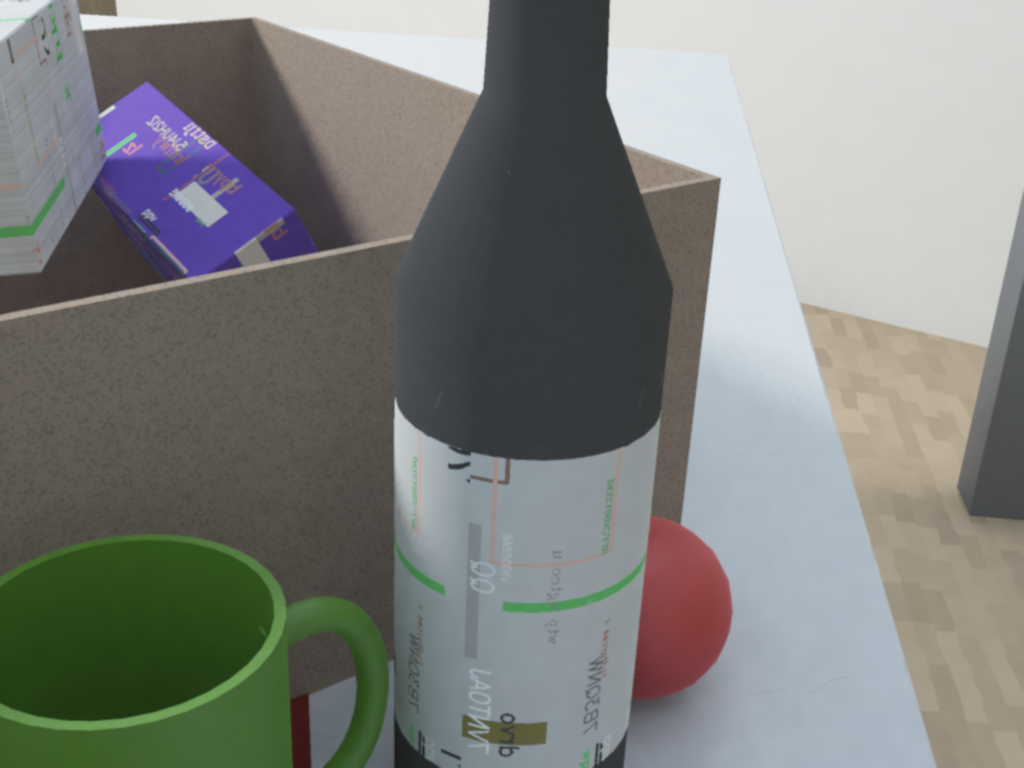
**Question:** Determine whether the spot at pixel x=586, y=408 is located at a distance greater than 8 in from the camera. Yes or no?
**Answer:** Yes

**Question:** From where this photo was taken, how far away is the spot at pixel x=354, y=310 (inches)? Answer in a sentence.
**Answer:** The depth is 16.4 in.

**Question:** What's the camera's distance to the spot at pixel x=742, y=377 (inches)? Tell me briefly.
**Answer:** About 29.1 in from the camera.

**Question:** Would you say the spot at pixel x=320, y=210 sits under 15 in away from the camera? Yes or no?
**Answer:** No

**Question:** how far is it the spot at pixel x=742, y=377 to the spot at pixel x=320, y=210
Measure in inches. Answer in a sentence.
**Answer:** My estimate is 10.7 in.

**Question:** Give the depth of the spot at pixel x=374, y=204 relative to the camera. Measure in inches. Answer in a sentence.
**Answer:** It's 28.1 in away.

